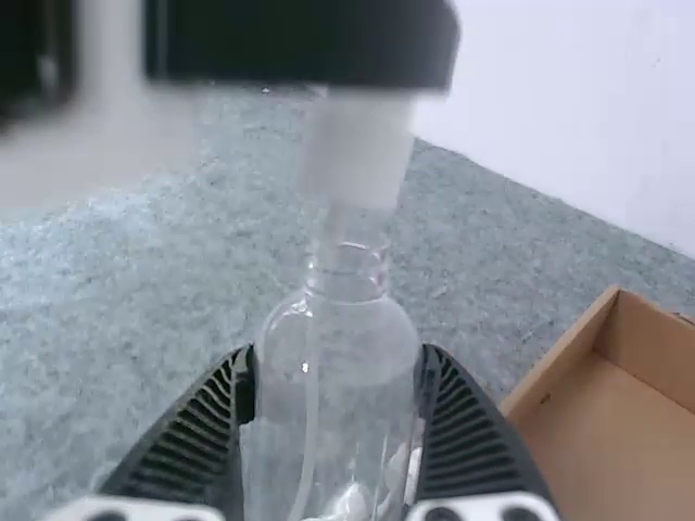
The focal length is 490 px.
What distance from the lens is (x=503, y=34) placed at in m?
0.393

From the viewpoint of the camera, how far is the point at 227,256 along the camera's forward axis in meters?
0.317

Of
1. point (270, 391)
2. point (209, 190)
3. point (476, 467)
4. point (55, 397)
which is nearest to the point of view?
point (476, 467)

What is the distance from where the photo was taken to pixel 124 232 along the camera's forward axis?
0.326 meters

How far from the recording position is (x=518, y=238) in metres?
0.367

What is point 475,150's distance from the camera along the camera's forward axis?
1.495ft

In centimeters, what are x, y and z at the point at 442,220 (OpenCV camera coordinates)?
(6.4, -3.1, 37.0)

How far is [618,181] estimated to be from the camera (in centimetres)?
40.6

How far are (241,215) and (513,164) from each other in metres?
0.251

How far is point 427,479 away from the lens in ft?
0.278

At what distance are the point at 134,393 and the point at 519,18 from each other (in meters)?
0.373

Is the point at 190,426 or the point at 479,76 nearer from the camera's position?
the point at 190,426

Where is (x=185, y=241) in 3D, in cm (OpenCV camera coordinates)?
(-11.4, -1.3, 32.4)

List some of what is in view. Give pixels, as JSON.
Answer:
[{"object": "clear bottle", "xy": [340, 358]}]

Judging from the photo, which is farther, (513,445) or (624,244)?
(624,244)

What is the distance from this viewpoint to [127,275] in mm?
299

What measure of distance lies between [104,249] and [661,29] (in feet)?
1.314
